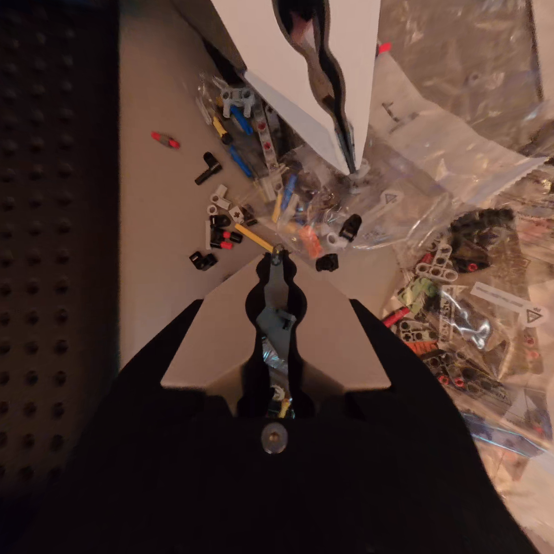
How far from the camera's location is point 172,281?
7.27 inches

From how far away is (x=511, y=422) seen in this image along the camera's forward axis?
12.7 centimetres

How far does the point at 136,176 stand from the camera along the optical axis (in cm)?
19.3

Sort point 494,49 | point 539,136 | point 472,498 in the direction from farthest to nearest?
point 494,49 → point 539,136 → point 472,498

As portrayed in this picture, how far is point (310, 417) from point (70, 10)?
1.202ft

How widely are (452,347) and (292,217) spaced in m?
0.136

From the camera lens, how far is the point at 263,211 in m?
0.179

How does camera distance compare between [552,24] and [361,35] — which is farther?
[552,24]

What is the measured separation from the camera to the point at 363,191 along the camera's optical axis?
16.8cm

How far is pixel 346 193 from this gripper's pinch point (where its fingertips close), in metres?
0.070

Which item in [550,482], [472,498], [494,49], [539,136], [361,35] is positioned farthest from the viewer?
[494,49]

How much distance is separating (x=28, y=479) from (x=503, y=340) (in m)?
0.323

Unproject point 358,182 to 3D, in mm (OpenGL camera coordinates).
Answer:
(59, 69, -169)

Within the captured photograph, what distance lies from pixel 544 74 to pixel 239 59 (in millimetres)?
225

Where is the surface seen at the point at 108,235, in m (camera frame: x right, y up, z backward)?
(-0.133, 0.033, -0.184)

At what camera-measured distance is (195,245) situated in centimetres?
18.5

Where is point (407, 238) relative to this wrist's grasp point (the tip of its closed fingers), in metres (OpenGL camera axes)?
(0.090, 0.012, -0.010)

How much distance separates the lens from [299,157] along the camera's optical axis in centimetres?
17.4

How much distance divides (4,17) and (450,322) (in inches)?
16.26

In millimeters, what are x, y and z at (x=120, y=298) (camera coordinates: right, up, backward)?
(-126, -17, -187)

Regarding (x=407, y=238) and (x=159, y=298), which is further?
(x=159, y=298)

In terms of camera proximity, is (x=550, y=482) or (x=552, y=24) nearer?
(x=550, y=482)

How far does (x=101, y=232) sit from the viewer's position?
0.180 metres

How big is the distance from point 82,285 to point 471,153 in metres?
0.282

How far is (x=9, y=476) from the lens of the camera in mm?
162

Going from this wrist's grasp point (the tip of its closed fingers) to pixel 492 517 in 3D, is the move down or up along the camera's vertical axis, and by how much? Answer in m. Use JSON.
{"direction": "down", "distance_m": 0.059}

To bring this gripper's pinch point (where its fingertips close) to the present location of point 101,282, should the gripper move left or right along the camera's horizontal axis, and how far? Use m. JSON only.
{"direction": "left", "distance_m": 0.135}
